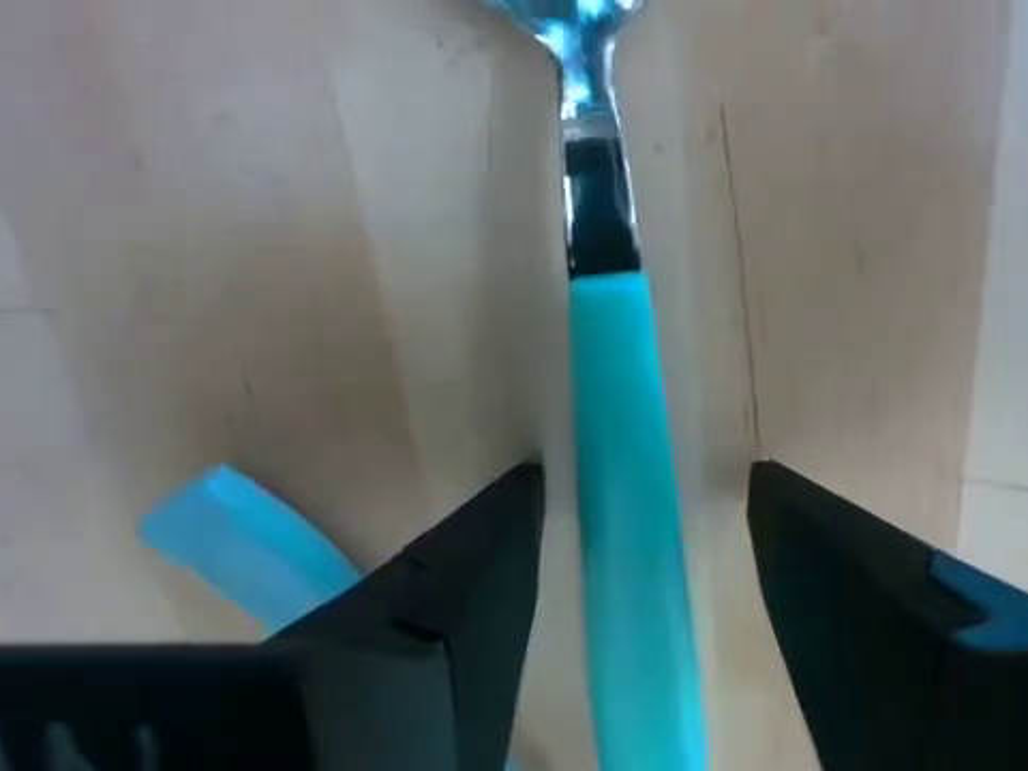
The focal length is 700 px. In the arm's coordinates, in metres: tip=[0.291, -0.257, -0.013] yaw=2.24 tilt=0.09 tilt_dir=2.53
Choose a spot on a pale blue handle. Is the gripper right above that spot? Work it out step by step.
Pale blue handle: pixel (234, 532)
Where the gripper would land: (664, 501)
Offset right in the picture ≈ -0.059 m
Offset up in the picture ≈ 0.005 m (as if seen from straight overhead; perspective puts the point's pixel below the landing spot)
Picture right, in the arm's axes = (cos(yaw), sin(yaw)) = (cos(2.24), sin(2.24)) = (-0.620, 0.784)
Picture up, in the arm's axes = (-sin(yaw), cos(yaw)) = (-0.784, -0.620)
Move = offset right × picture right + offset up × picture up = -0.059 × (-0.620, 0.784) + 0.005 × (-0.784, -0.620) = (0.033, -0.049) m
Goal = tip + move = (0.291, -0.257) + (0.033, -0.049) = (0.324, -0.306) m
Distance to move = √(0.033² + (-0.049)²) = 0.059 m
Lined up (within 0.02 m)? 0.059 ≥ 0.02, so no
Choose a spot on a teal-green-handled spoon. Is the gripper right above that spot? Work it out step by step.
Teal-green-handled spoon: pixel (609, 407)
Where the gripper would land: (664, 501)
Offset right in the picture ≈ -0.010 m
Offset up in the picture ≈ 0.022 m
Picture right, in the arm's axes = (cos(yaw), sin(yaw)) = (cos(2.24), sin(2.24)) = (-0.620, 0.784)
Picture up, in the arm's axes = (-sin(yaw), cos(yaw)) = (-0.784, -0.620)
Move = offset right × picture right + offset up × picture up = -0.010 × (-0.620, 0.784) + 0.022 × (-0.784, -0.620) = (-0.011, -0.021) m
Goal = tip + move = (0.291, -0.257) + (-0.011, -0.021) = (0.280, -0.278) m
Distance to move = √((-0.011)² + (-0.021)²) = 0.024 m
Lined up (within 0.02 m)? 0.024 ≥ 0.02, so no
